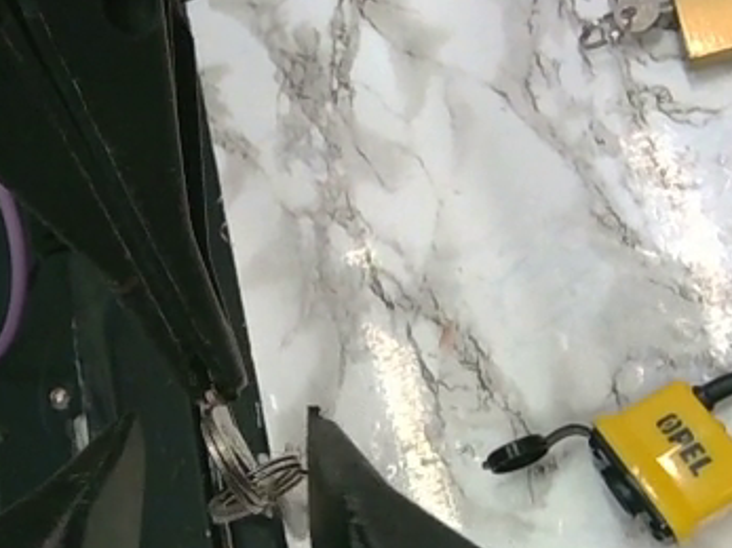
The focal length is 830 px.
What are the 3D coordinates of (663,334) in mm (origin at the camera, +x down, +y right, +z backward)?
(23, 111, -327)

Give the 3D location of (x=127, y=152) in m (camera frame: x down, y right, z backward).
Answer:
(-0.019, -0.036, -0.124)

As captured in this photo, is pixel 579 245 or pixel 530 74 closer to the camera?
pixel 579 245

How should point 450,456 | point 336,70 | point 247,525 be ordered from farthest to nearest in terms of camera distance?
point 336,70, point 247,525, point 450,456

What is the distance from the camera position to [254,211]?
415 millimetres

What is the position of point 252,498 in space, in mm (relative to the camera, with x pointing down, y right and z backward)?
(40, -20, -146)

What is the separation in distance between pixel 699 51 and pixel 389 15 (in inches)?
5.77

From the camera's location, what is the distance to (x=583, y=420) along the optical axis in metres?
0.33

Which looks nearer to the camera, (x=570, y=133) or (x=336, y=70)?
(x=570, y=133)

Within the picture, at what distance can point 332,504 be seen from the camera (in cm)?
10.5

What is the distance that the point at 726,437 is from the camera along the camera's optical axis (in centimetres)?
28.5

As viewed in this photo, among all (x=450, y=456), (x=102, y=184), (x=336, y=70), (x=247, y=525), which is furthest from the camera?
(x=336, y=70)

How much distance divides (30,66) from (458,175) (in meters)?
0.28

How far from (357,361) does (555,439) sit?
9.4 cm

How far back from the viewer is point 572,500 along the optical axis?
0.32m

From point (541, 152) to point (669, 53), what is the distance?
6.3 cm

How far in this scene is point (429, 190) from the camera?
0.38 metres

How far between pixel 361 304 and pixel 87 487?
27.6 cm

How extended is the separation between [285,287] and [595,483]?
0.533 feet

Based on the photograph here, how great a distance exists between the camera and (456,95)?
0.39 m

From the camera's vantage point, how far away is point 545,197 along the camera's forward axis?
36.2 cm

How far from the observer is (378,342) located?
1.205ft

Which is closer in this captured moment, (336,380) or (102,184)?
(102,184)
